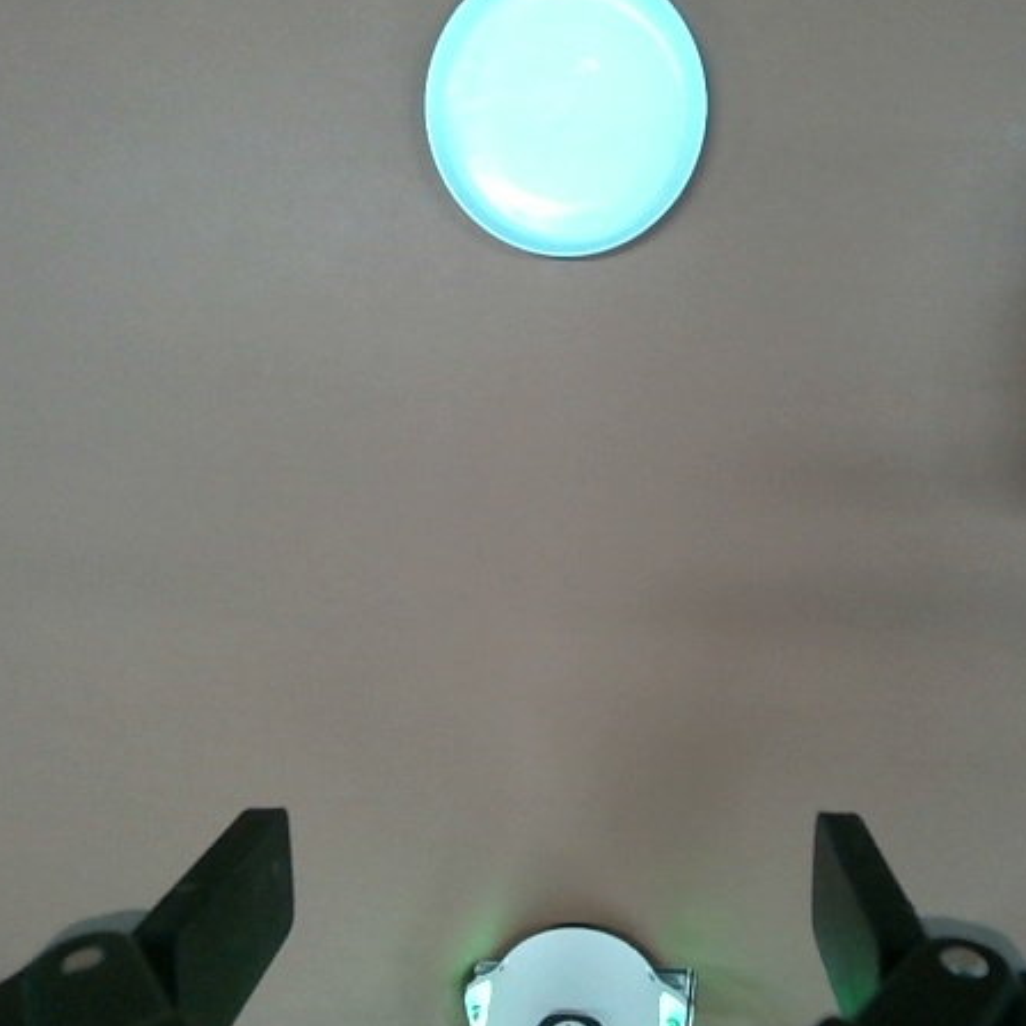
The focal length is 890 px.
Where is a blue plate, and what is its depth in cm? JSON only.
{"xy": [566, 83], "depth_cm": 58.5}
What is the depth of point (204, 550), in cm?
67.6
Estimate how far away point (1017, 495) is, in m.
0.65
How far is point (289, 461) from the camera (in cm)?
65.8
